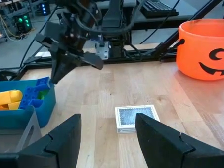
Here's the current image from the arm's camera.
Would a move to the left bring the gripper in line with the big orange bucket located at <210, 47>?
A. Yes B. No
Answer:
B.
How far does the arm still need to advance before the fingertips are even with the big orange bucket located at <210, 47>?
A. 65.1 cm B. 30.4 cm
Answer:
B.
